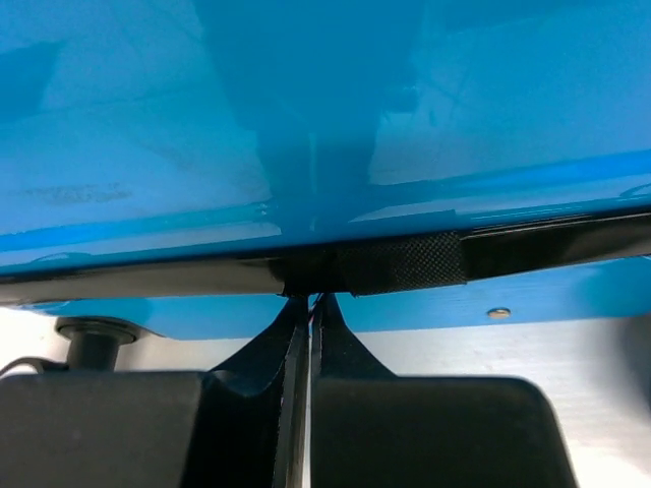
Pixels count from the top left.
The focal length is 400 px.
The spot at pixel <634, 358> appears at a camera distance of 0.188 metres.
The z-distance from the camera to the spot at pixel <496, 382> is 0.033 metres.
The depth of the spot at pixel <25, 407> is 0.032 metres.
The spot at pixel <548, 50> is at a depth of 0.065 metres.
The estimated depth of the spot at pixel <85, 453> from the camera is 0.030 metres.
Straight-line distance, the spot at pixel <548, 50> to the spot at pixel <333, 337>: 0.071 metres.
